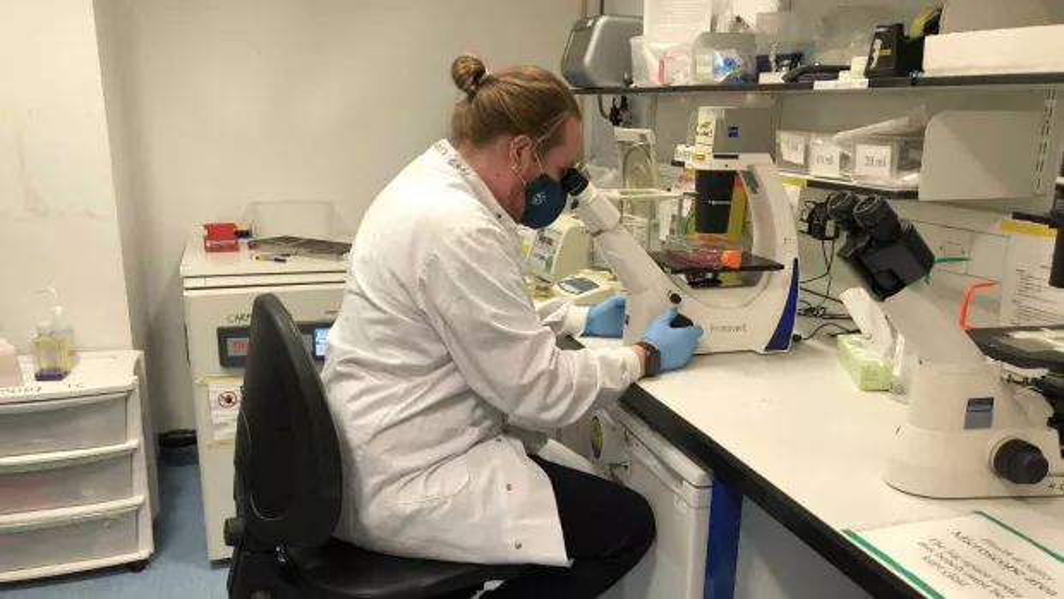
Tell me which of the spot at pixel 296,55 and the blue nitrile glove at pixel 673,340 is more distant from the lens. The spot at pixel 296,55 is further.
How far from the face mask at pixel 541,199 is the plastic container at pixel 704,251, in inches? About 16.3 inches apart.
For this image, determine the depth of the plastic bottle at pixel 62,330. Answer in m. Close to 2.732 meters.
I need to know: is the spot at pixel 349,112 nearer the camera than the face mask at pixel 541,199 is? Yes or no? no
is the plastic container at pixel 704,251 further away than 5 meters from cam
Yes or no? no
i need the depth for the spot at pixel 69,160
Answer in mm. Its depth is about 2756 millimeters.
